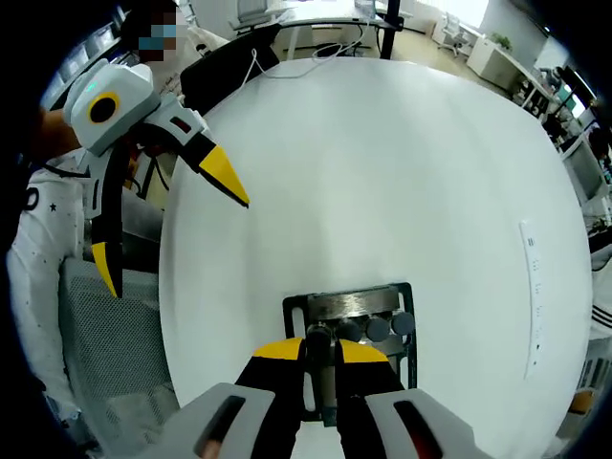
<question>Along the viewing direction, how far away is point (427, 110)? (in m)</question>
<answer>0.277</answer>
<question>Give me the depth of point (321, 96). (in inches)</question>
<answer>11.4</answer>
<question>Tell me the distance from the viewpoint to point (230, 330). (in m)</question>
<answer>0.206</answer>
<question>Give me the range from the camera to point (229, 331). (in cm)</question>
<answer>20.6</answer>
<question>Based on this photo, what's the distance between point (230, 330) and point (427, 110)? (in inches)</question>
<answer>18.6</answer>
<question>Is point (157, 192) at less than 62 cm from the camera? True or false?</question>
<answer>False.</answer>
